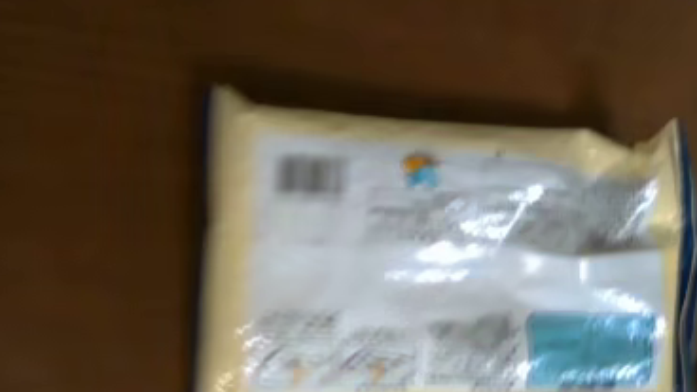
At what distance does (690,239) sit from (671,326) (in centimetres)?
4.1

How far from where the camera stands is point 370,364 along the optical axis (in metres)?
0.250

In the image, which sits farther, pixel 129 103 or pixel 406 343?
pixel 129 103

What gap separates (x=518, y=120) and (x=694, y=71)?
0.101m

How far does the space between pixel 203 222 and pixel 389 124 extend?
0.091 metres

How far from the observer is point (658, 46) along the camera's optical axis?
295 millimetres

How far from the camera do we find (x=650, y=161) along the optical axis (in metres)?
0.262

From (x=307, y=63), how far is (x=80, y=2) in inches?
3.71

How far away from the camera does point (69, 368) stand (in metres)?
0.271

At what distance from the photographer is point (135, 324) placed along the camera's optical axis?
0.273m

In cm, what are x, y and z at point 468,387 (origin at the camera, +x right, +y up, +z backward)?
(5.1, -8.1, -25.2)

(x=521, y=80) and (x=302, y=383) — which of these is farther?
(x=521, y=80)

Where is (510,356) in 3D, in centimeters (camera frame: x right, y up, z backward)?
(6.9, -6.8, -25.1)

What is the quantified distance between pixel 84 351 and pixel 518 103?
21.9 cm

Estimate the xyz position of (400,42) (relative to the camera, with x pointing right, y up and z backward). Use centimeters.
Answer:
(2.5, 7.0, -28.6)

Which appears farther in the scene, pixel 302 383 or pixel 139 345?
pixel 139 345

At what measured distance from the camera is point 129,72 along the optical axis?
0.277m

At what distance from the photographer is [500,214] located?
0.252 metres

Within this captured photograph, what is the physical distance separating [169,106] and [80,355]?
0.360ft

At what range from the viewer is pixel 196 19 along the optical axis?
0.918ft

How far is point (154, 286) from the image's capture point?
274 mm
